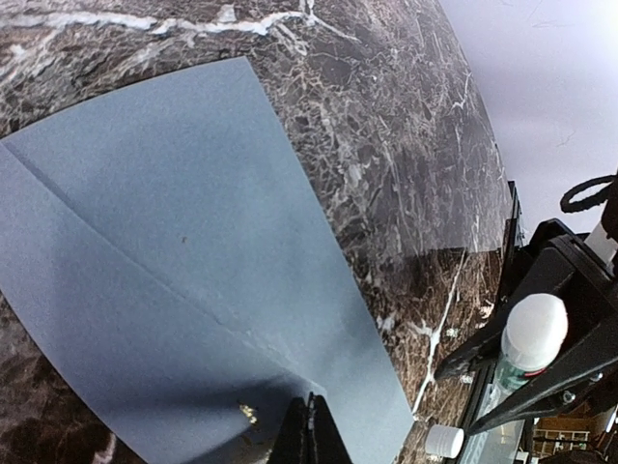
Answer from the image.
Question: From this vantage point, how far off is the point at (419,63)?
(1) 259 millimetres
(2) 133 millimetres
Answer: (1)

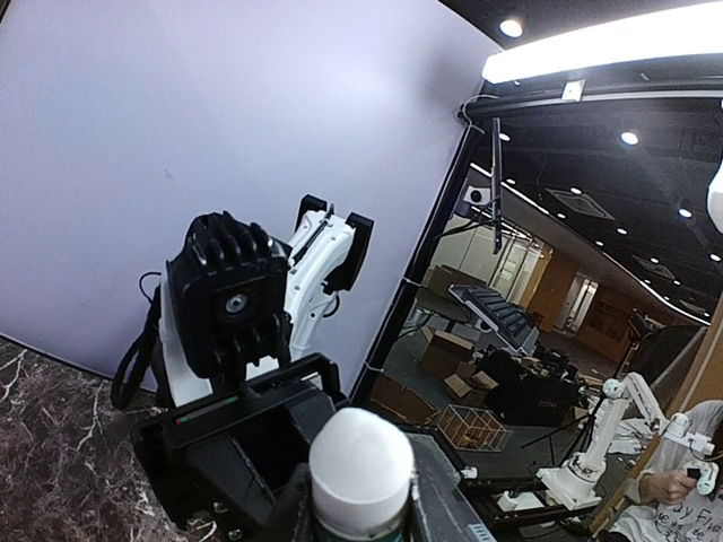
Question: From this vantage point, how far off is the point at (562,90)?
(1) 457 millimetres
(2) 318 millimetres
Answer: (1)

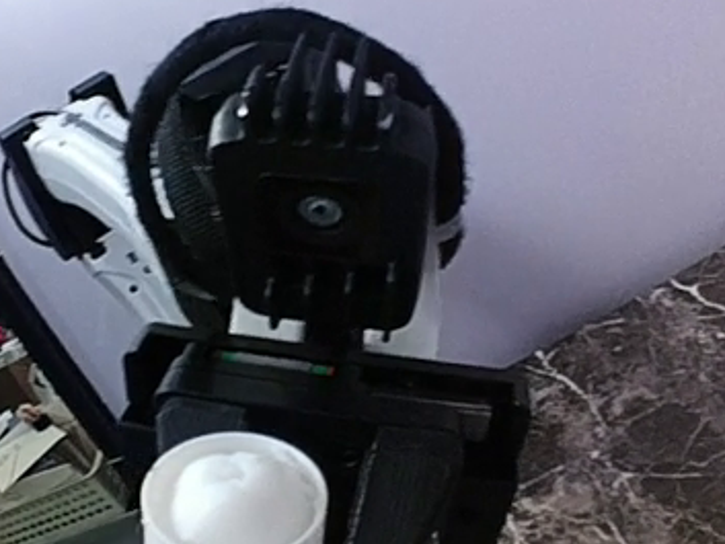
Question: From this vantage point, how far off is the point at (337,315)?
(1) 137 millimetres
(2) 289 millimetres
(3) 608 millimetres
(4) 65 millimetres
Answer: (1)

